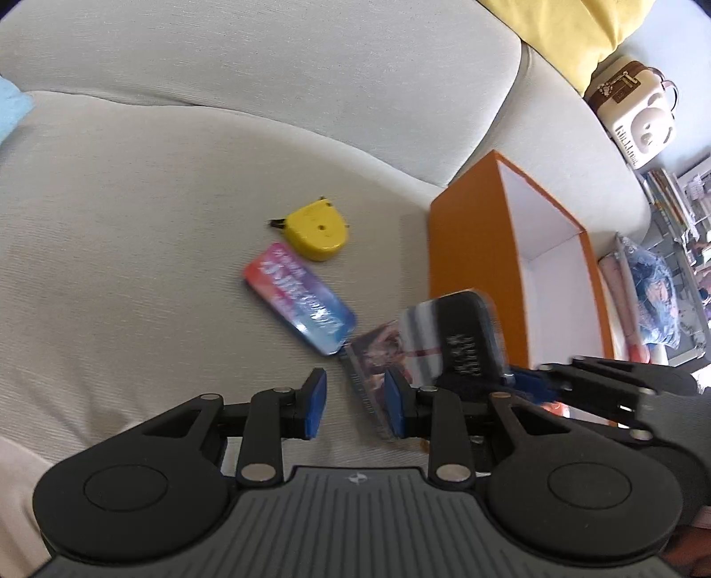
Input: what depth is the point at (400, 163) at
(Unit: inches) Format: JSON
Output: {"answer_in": 17.4}
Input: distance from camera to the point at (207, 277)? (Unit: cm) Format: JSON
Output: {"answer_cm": 22.4}
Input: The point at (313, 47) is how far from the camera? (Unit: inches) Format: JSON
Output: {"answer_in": 11.5}
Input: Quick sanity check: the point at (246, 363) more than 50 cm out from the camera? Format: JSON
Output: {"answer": false}
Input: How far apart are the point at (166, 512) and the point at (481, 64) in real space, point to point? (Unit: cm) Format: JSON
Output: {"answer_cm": 51.9}
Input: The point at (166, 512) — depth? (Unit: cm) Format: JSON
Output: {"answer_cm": 4.3}
